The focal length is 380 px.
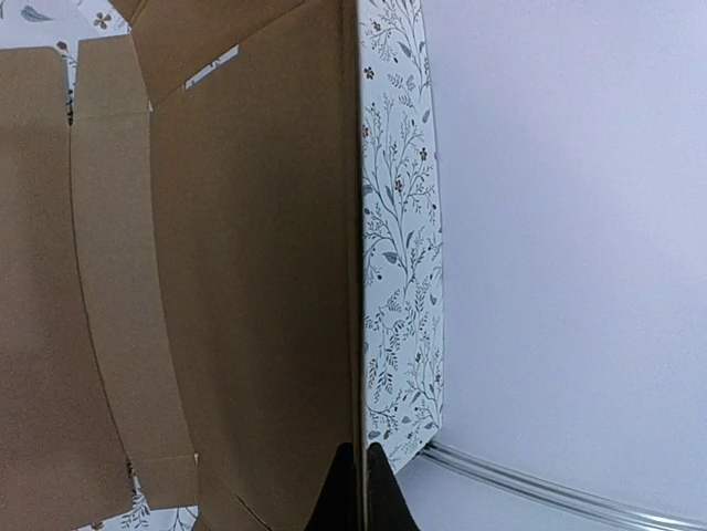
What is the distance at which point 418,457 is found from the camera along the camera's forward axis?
67.6 cm

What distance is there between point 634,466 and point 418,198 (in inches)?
21.32

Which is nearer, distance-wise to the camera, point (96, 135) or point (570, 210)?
point (96, 135)

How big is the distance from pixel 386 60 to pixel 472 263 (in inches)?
12.28

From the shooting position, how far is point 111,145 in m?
0.219

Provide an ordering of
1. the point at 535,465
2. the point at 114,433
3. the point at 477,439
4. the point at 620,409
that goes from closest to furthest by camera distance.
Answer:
the point at 114,433 < the point at 620,409 < the point at 535,465 < the point at 477,439

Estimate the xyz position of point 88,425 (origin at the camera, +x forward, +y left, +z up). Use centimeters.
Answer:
(21.9, 20.3, -12.3)

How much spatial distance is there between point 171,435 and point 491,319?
1.502 feet

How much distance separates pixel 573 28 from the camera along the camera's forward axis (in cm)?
34.9

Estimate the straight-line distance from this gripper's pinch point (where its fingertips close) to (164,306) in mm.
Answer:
215

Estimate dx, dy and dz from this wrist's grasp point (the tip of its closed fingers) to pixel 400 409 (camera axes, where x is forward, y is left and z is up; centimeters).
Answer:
(44.8, -6.7, -16.8)

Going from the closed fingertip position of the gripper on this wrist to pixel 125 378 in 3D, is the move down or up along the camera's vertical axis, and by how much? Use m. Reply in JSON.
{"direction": "down", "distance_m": 0.035}

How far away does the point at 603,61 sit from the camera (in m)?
0.341

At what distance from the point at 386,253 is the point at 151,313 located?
29.1 centimetres

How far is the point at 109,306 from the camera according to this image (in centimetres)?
23.2

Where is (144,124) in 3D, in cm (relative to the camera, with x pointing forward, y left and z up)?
(23.3, 15.4, 10.1)

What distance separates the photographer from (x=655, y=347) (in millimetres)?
378

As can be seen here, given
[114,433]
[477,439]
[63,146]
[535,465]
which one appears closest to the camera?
[63,146]

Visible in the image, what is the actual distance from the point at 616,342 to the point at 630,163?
0.770 feet

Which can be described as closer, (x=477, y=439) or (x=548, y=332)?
(x=548, y=332)

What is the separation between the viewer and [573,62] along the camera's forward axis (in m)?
0.366

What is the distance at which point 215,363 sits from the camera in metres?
0.197

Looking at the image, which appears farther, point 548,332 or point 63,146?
point 548,332

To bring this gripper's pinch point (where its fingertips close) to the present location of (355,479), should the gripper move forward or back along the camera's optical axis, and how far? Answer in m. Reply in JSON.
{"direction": "back", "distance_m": 0.017}

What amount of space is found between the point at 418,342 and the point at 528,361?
17.4 centimetres

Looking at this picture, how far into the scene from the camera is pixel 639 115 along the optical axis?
333mm

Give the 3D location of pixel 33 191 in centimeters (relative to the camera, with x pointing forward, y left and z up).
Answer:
(18.0, 20.8, 4.6)
